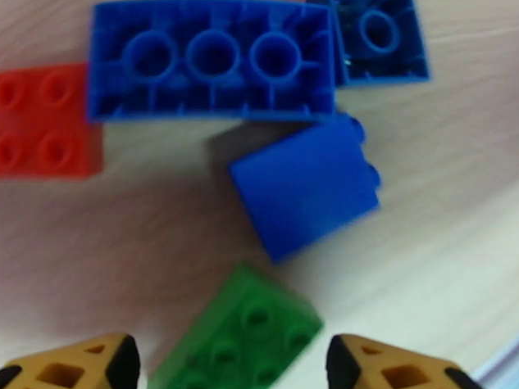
Sweeping your eyes across the image from left to right, which do you reach first, the small green studded brick seen at (235,348) or the small square blue brick seen at (379,33)? Answer: The small green studded brick.
Numbering the items starting from the image's left edge, which gets number 1, the small green studded brick seen at (235,348) or the small square blue brick seen at (379,33)? Answer: The small green studded brick.
